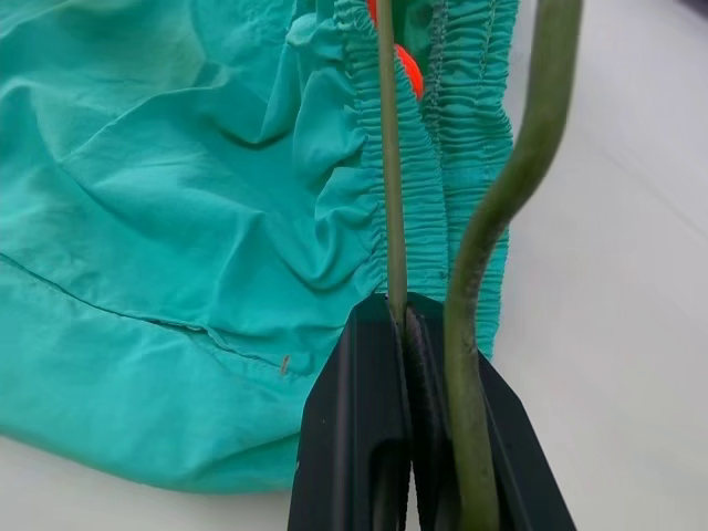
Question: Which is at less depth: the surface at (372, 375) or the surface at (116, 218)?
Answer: The surface at (372, 375).

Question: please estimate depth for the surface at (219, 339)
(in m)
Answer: 0.131 m.

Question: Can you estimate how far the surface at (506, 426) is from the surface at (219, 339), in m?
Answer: 0.092 m.

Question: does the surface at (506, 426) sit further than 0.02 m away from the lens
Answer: Yes.

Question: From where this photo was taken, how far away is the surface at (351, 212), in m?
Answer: 0.130 m.

